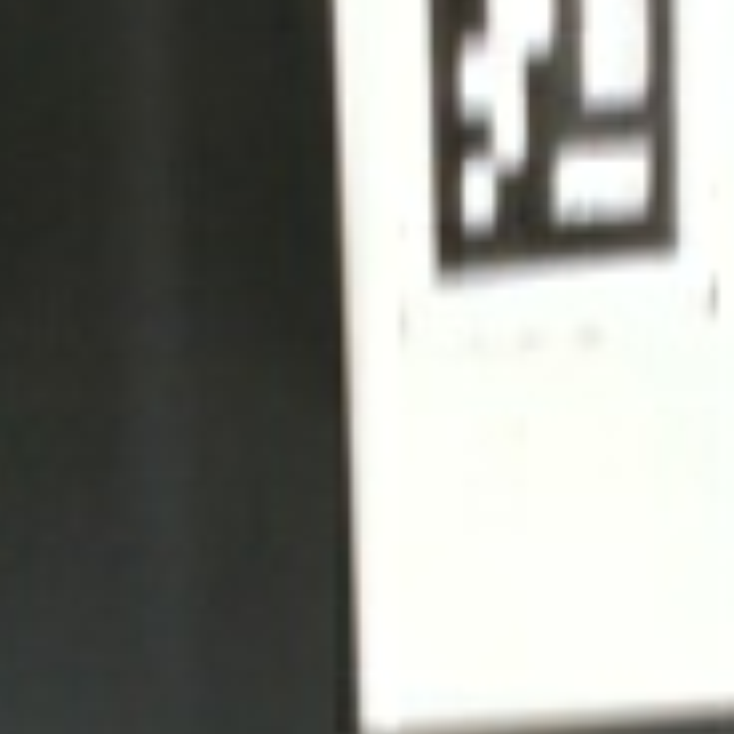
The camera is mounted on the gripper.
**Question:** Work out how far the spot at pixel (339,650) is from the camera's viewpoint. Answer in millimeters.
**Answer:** ~139 millimeters

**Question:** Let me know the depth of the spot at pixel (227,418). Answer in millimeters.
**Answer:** ~139 millimeters

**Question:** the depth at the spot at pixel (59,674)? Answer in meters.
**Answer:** ~0.142 meters

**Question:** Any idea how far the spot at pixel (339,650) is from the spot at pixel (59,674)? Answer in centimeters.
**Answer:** ~3.0 centimeters

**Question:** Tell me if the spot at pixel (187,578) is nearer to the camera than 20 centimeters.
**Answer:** yes

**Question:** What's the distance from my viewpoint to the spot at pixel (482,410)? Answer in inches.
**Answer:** ~4.0 inches

